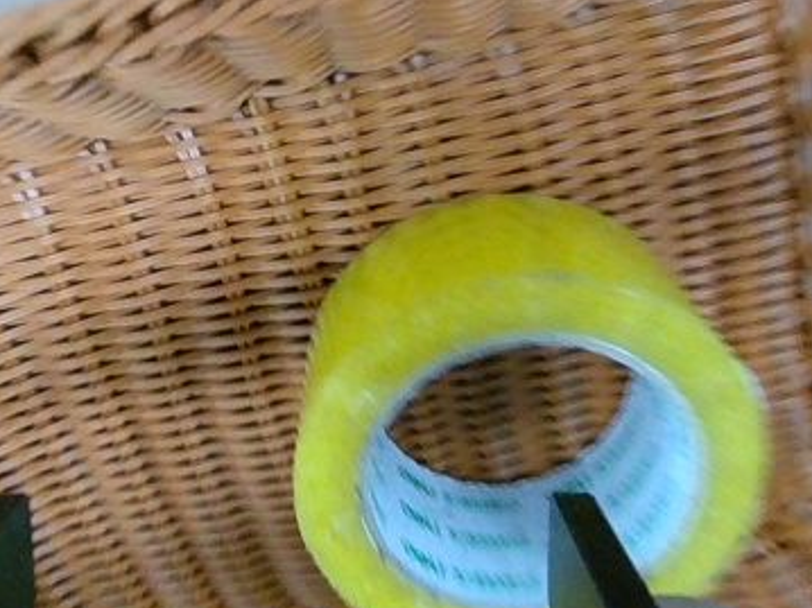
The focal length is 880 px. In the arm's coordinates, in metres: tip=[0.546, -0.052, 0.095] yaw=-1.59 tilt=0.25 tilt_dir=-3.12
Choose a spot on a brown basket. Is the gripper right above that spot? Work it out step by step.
Brown basket: at (28, 252)
Spot straight below the gripper: (300, 403)
Gap right in the image ~ -0.076 m
Gap up in the image ~ 0.017 m
Image right, in the arm's axes = (cos(yaw), sin(yaw)) = (cos(-1.59), sin(-1.59)) = (-0.019, -1.000)
Image up, in the arm's axes = (-sin(yaw), cos(yaw)) = (1.000, -0.019)
Move = gap right * image right + gap up * image up = -0.076 * (-0.019, -1.000) + 0.017 * (1.000, -0.019) = (0.018, 0.076) m
Goal = tip + move = (0.546, -0.052) + (0.018, 0.076) = (0.564, 0.024) m
Distance to move = sqrt(0.018**2 + 0.076**2) = 0.078 m
Lined up (within 0.02 m)? 0.078 >= 0.02, so no
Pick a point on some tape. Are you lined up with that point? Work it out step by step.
Tape: at (435, 554)
Spot straight below the gripper: (300, 403)
Gap right in the image ~ 0.033 m
Gap up in the image ~ -0.053 m
Image right, in the arm's axes = (cos(yaw), sin(yaw)) = (cos(-1.59), sin(-1.59)) = (-0.019, -1.000)
Image up, in the arm's axes = (-sin(yaw), cos(yaw)) = (1.000, -0.019)
Move = gap right * image right + gap up * image up = 0.033 * (-0.019, -1.000) + (-0.053) * (1.000, -0.019) = (-0.054, -0.032) m
Goal = tip + move = (0.546, -0.052) + (-0.054, -0.032) = (0.492, -0.084) m
Distance to move = sqrt((-0.054)**2 + (-0.032)**2) = 0.063 m
Lined up (within 0.02 m)? 0.063 >= 0.02, so no
